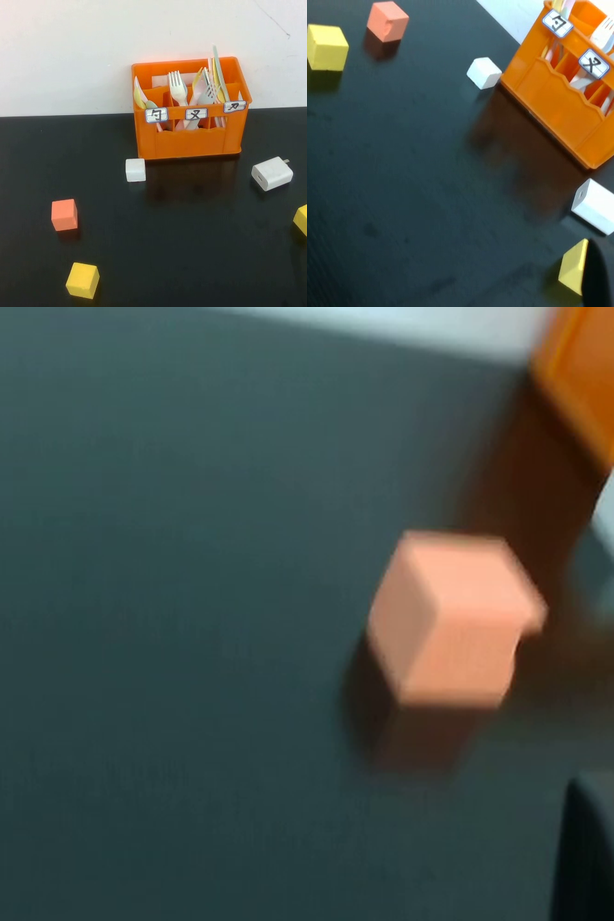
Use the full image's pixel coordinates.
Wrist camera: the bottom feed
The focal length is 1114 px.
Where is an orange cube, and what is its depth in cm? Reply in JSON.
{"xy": [450, 616], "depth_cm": 33.3}
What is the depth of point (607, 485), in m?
0.479
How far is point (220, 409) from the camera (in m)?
0.487
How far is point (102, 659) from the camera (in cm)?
33.1
